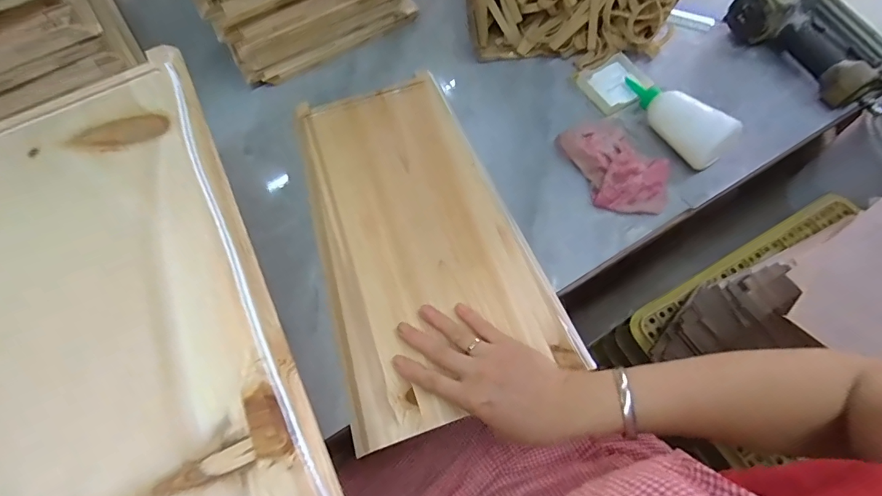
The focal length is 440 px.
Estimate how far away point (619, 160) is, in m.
0.524
